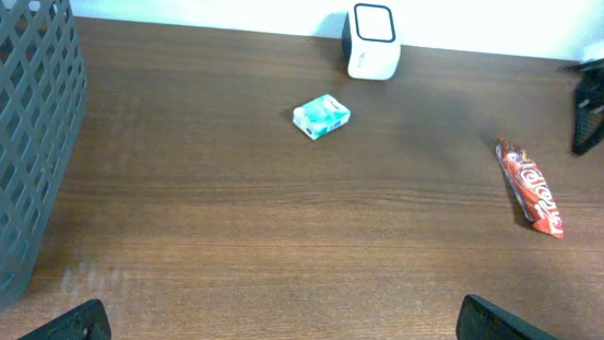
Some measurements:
- Give me the in-plane correction for aiming the gripper at the basket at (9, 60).
A. right 219 millimetres, up 43 millimetres B. left 219 millimetres, up 43 millimetres C. left 219 millimetres, down 43 millimetres D. right 219 millimetres, down 43 millimetres
- B
- Along the approach vector, what's the offset from the TCP to the basket?
A. 223 millimetres B. 130 millimetres
- A
